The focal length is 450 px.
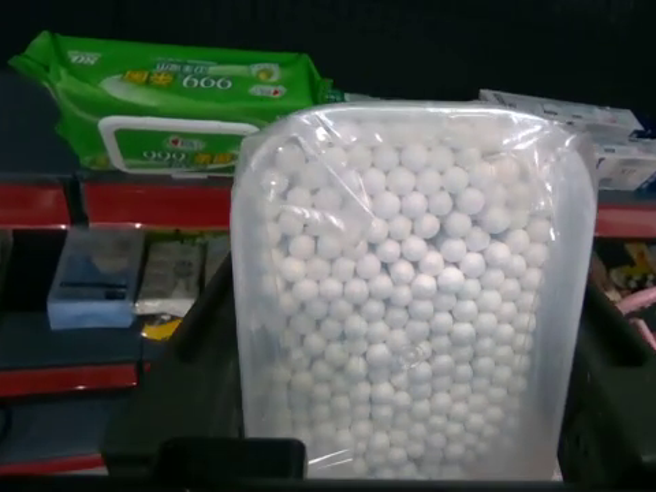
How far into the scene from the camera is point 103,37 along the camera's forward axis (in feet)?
1.753

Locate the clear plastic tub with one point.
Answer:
(414, 286)

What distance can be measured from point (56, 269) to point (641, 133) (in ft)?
2.729

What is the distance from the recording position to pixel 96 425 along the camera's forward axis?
96.8cm

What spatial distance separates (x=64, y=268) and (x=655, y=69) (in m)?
0.985

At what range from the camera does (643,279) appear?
97.8 centimetres

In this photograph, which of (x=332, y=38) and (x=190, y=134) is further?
(x=332, y=38)

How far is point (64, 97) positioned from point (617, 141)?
523 mm

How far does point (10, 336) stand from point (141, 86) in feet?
1.867

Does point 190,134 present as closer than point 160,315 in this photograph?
Yes

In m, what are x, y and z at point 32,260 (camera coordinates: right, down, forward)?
(-0.482, 0.024, 0.761)

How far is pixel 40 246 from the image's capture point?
77.4 cm

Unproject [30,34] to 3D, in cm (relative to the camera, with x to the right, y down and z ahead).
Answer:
(-31.0, -22.1, 48.8)

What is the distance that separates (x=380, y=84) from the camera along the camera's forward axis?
61.2 centimetres

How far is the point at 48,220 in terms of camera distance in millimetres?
398

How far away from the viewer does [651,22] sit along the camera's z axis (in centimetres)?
63.8

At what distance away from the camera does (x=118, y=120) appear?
0.323 m
